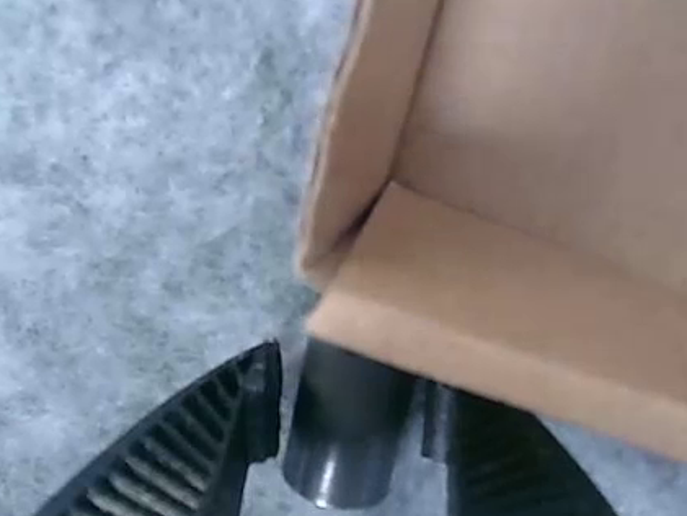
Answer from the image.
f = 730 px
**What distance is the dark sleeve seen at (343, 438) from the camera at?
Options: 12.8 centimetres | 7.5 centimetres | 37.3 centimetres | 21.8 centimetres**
12.8 centimetres

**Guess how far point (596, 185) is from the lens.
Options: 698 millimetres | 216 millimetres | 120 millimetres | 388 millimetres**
120 millimetres

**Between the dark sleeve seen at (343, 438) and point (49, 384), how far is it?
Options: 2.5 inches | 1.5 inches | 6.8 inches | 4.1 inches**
2.5 inches

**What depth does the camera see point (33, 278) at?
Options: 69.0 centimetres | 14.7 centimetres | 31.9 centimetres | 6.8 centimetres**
14.7 centimetres

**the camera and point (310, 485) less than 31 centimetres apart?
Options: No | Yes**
Yes

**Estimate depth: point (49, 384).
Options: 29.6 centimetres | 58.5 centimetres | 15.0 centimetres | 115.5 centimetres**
15.0 centimetres

